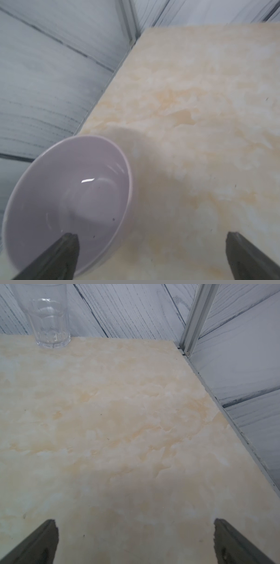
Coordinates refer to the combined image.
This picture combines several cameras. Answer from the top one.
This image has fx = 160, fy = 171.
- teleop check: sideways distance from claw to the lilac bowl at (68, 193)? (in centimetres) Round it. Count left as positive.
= +9
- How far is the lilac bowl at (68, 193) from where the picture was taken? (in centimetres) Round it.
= 18
